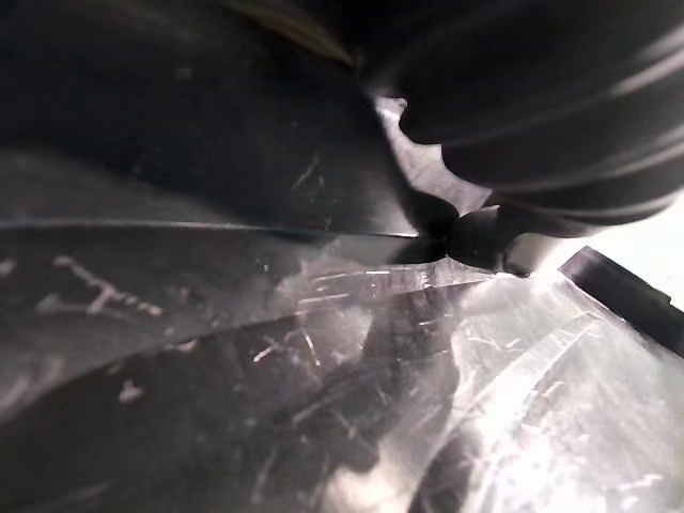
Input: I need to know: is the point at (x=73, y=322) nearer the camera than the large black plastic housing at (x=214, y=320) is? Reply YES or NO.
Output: YES
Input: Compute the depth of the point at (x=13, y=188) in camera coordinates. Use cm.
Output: 11.1 centimeters
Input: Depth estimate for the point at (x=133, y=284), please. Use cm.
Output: 13.0 centimeters
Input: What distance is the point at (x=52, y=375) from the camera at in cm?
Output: 10.2 centimeters
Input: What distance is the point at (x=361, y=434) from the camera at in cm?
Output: 11.8 centimeters
